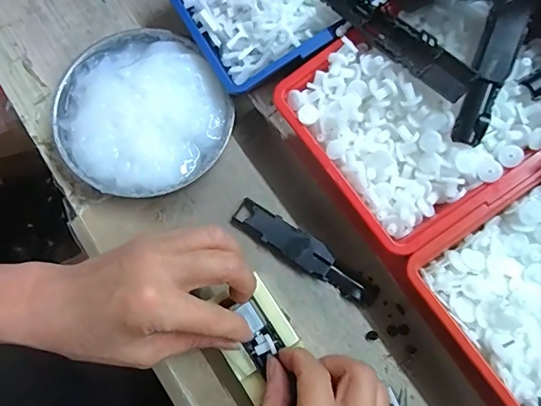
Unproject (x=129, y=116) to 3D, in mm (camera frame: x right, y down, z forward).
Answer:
(-104, -64, 321)

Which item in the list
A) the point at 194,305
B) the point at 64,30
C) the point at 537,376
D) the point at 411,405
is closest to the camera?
the point at 194,305

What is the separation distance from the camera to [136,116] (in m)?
0.321

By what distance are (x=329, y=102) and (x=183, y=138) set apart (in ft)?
0.362

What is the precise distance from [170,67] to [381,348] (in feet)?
0.851

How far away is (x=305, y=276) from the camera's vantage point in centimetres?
33.4

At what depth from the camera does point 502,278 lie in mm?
295

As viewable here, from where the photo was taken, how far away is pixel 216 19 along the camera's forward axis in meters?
0.332

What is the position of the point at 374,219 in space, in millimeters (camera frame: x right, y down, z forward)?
(69, 11, 297)

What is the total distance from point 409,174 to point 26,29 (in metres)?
0.345

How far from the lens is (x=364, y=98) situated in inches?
12.13

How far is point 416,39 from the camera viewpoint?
0.950 ft

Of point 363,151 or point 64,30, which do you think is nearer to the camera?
point 363,151

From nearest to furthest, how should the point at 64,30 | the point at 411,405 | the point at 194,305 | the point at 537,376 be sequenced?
1. the point at 194,305
2. the point at 537,376
3. the point at 411,405
4. the point at 64,30

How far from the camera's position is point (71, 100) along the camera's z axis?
341mm

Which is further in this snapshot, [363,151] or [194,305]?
[363,151]

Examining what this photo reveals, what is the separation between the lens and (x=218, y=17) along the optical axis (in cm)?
33.3

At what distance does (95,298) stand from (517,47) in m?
0.292

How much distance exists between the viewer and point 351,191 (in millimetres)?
299

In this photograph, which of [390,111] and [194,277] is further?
[390,111]

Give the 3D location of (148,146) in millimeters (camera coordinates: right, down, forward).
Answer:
(-90, -41, 321)

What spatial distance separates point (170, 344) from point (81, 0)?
1.022 feet

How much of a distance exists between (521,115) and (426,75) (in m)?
0.066
